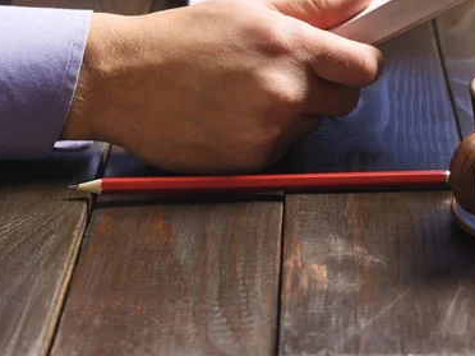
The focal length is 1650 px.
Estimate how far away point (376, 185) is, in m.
0.744
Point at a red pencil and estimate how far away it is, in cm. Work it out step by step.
Location: (271, 183)
Endpoints: (72, 188), (447, 180)
Size in the image = sqrt((447 - 72)**2 + (188 - 180)**2) = 375 px
Actual size ~ 16.9 cm
Depth = focal length * actual size / size in the image = 1650 * 16.9 / 375 = 74.4 cm
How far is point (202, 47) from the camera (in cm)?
75.7
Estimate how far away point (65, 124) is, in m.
0.777
